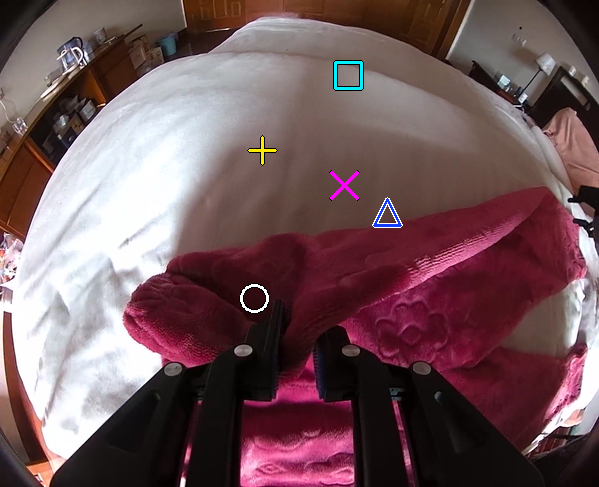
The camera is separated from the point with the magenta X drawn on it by 24.7 centimeters.
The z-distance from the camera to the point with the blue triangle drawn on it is 24.1 centimeters.
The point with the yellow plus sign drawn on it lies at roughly 24.6 centimeters from the camera.
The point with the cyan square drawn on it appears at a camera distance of 28.7 centimeters.
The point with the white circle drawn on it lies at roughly 13.9 centimeters from the camera.
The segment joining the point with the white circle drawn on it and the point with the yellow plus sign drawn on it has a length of 17.9 centimeters.
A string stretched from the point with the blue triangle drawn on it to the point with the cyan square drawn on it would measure 23.7 centimeters.
